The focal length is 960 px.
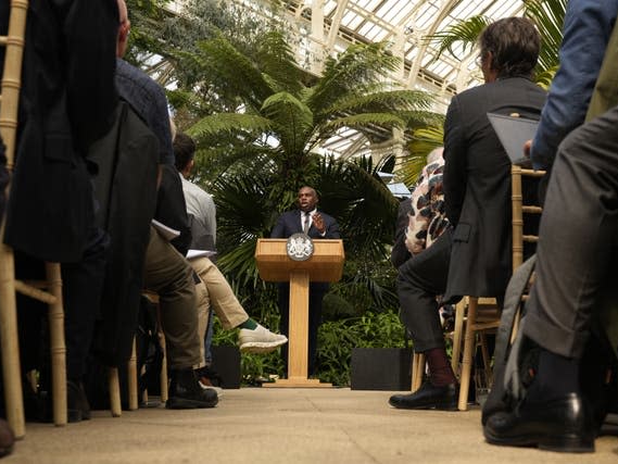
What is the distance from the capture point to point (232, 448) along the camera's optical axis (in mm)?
1938

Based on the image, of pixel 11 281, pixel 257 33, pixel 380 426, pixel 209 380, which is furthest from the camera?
pixel 257 33

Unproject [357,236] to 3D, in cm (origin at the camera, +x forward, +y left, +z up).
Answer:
(1232, -63, -6)

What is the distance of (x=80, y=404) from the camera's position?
111 inches

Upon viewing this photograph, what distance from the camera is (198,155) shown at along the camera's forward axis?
12.7 meters

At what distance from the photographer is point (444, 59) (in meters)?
25.7

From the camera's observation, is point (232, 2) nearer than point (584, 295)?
No

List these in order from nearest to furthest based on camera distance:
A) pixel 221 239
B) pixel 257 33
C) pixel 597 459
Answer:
pixel 597 459 < pixel 221 239 < pixel 257 33

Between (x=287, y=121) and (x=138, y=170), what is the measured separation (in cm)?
926

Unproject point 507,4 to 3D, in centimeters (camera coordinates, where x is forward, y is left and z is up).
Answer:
(2537, -527, 602)

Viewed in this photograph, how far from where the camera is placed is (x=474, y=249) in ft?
11.6

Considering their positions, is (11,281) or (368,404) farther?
(368,404)

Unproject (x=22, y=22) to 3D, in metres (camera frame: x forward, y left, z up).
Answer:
(2.32, 0.69, 0.50)

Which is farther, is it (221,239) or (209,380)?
(221,239)

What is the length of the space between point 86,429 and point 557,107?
4.81ft

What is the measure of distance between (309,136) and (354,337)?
3.19 metres

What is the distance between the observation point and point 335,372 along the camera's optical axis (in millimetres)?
10146

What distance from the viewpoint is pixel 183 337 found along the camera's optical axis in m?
3.68

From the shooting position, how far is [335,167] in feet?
41.8

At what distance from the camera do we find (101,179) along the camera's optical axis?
10.2ft

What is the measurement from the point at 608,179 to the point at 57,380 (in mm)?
1489

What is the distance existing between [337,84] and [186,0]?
5585mm

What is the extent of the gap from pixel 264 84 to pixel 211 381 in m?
6.89
